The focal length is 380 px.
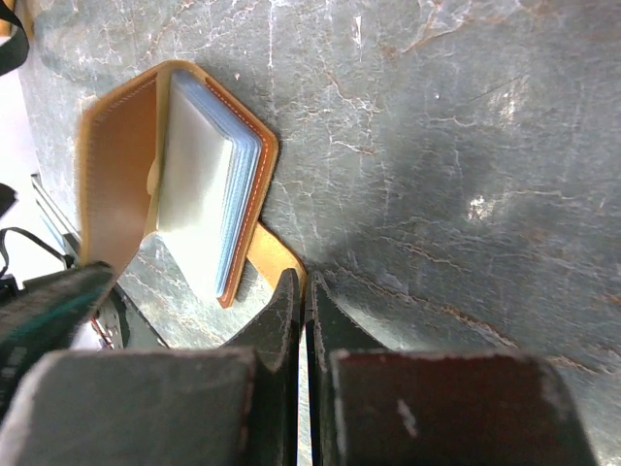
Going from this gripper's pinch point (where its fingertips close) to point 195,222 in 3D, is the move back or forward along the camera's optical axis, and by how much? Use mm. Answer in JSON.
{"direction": "forward", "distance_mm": 40}

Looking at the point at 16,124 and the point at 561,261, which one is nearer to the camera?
the point at 561,261

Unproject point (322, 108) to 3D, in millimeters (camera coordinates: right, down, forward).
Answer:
(5, -43, 130)

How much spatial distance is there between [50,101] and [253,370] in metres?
0.487

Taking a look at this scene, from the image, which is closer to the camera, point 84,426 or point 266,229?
point 84,426

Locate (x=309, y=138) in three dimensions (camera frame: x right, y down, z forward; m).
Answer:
(0.000, -0.035, 0.138)

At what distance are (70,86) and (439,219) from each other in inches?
14.55

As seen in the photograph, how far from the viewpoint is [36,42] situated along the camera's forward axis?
0.392 meters

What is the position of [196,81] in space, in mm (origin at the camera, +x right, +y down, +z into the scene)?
(-51, -69, 171)

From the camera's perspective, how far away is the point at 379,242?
0.126 metres

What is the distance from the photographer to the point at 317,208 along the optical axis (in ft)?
0.472

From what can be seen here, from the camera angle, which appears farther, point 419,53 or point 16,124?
point 16,124

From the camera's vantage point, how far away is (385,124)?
114 millimetres

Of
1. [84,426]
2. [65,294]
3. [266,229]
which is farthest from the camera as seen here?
[266,229]

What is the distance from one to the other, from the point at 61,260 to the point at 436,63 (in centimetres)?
54.9

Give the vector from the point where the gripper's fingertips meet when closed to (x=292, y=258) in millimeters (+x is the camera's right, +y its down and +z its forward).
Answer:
(-5, -7, 10)

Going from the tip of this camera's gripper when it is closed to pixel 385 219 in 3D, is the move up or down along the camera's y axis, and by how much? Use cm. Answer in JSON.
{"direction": "up", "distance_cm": 2.2}

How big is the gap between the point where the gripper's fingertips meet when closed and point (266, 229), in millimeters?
32

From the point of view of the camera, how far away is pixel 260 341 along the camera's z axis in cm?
8.2

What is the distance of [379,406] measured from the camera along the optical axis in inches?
1.22

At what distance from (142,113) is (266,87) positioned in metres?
0.063

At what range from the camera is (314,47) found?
0.126 meters

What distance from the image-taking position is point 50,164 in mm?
488

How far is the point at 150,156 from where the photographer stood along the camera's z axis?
191 mm

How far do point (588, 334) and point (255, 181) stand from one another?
119 mm

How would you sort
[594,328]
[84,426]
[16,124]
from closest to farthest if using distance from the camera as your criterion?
[84,426] → [594,328] → [16,124]
